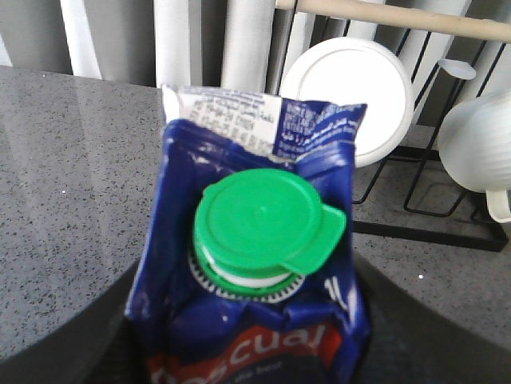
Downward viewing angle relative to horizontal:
44 degrees
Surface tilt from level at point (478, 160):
71 degrees
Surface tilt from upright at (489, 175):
32 degrees
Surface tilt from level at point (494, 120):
83 degrees
